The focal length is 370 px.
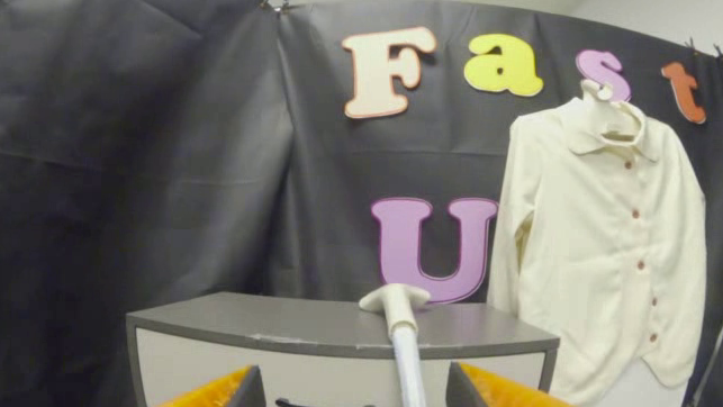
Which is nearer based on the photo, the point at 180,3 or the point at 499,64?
the point at 180,3

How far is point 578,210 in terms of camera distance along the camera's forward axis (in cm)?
52.0

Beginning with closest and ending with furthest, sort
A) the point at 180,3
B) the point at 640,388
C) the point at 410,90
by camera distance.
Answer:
the point at 640,388 < the point at 180,3 < the point at 410,90

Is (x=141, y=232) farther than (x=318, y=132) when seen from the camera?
No

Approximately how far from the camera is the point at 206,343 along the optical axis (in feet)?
1.170

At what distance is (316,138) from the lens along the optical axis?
0.960 metres

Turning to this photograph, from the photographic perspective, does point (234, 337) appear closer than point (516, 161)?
Yes

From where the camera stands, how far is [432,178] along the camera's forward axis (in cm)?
91.5

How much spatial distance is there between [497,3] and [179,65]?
3.522 feet

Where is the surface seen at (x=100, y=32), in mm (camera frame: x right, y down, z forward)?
(-418, -323, 418)

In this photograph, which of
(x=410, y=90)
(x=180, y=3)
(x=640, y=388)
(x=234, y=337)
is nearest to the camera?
(x=234, y=337)

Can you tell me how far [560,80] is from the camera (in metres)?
0.945

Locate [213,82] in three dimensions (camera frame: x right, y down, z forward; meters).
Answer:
(-0.331, -0.313, 0.739)

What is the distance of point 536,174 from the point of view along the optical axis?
546 millimetres

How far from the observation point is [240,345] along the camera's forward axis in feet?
1.163

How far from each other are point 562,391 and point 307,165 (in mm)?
808

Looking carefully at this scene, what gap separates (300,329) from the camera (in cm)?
40.6

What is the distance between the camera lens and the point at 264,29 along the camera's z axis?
94.8 centimetres

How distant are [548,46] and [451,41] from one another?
0.326 meters

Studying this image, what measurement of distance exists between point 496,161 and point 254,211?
24.05 inches

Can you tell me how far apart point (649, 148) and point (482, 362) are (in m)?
0.557

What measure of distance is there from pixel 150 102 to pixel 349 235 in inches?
23.36

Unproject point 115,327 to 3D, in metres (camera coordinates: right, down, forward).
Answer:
(-0.409, 0.231, 0.478)
